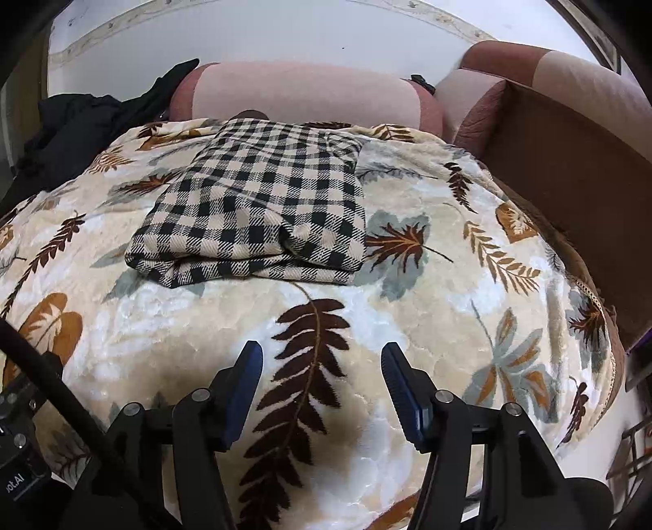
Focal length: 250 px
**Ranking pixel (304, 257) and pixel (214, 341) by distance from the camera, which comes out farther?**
pixel (304, 257)

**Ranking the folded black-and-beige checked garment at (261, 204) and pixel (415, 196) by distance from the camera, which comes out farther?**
pixel (415, 196)

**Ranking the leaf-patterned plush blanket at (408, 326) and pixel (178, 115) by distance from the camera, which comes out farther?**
pixel (178, 115)

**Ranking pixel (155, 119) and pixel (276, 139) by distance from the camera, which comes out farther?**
pixel (155, 119)

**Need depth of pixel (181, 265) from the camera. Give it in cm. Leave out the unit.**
19.4

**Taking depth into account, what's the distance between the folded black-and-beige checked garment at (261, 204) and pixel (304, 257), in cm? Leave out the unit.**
5.6

